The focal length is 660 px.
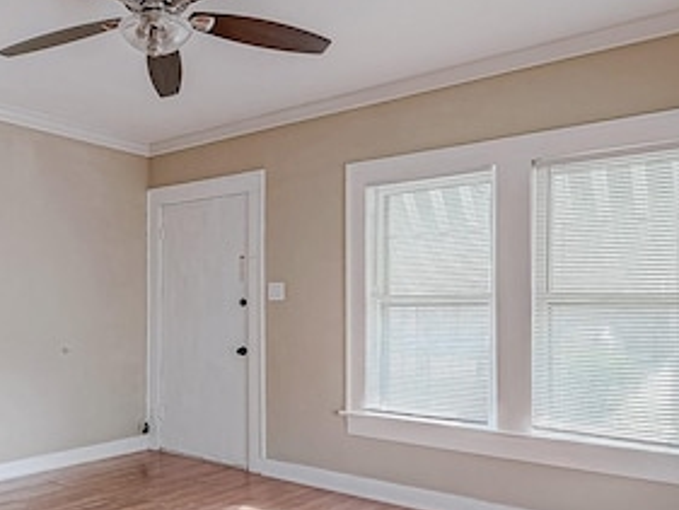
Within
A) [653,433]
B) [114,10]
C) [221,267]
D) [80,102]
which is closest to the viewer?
[114,10]

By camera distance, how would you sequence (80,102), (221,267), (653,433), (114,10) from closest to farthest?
(114,10)
(653,433)
(80,102)
(221,267)

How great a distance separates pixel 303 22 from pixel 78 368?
304cm

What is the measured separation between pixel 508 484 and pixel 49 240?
3418 mm

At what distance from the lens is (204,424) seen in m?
5.06

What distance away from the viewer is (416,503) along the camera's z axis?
415cm

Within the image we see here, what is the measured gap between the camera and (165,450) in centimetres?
523

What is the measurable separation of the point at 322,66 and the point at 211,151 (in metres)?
1.54

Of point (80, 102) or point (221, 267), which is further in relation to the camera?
point (221, 267)

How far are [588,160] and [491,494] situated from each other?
1.88 m

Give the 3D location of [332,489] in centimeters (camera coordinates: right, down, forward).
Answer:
(-8, 157, 443)

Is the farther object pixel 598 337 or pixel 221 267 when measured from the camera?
pixel 221 267

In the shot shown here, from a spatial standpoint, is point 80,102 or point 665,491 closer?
point 665,491

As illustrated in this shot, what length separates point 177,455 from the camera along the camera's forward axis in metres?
5.11

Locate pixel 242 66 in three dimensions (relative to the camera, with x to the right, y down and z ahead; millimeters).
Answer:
(-580, -1075, 3836)

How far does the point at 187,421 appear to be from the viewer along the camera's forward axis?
5147 millimetres

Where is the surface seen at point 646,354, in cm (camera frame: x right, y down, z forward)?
(144, 50, 368)

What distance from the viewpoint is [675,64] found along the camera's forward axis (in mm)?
3702

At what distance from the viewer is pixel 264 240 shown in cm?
489

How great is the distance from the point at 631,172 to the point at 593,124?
312 mm

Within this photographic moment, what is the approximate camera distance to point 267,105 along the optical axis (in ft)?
15.2

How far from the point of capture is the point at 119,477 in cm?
438

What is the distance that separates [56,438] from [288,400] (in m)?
1.75
